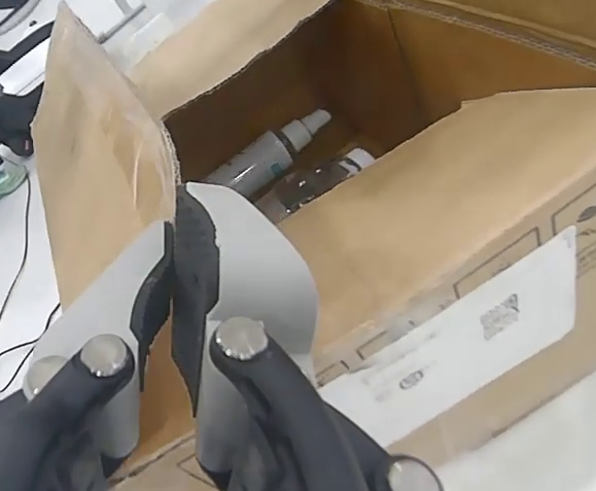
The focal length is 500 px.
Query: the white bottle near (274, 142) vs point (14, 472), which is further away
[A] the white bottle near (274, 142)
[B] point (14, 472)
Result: A
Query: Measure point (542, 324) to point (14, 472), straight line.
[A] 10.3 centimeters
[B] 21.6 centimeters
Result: B
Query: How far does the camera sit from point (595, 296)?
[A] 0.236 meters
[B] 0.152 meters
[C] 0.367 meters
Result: A
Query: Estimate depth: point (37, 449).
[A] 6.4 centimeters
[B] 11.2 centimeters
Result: A
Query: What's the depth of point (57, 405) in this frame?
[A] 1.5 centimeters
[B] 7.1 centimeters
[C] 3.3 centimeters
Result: B
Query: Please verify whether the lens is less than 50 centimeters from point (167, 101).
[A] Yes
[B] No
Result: A
